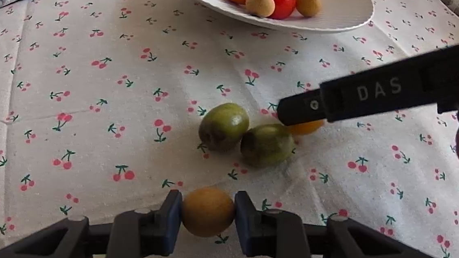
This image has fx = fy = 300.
Input: Along the horizontal axis of the image, is the cherry-print cloth at (69, 101) left or right of the green fruit at (222, 127)?
Output: left
Input: Is the green fruit at (222, 127) thinner than 8 cm in width?
Output: yep
